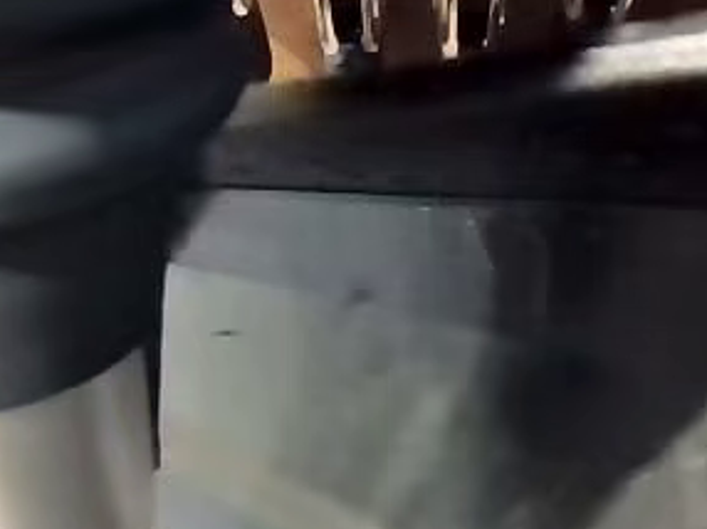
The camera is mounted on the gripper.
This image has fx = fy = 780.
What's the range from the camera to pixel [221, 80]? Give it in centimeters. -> I'd say 6.3 centimeters.
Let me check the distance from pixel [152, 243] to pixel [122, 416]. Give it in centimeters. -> Approximately 1.7 centimeters.
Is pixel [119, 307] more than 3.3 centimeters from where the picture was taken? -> Yep.
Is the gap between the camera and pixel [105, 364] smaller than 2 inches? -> Nope.
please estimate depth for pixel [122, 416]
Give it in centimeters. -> Somewhere near 7.5 centimeters.
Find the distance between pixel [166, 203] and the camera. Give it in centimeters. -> The camera is 6.7 centimeters from pixel [166, 203].
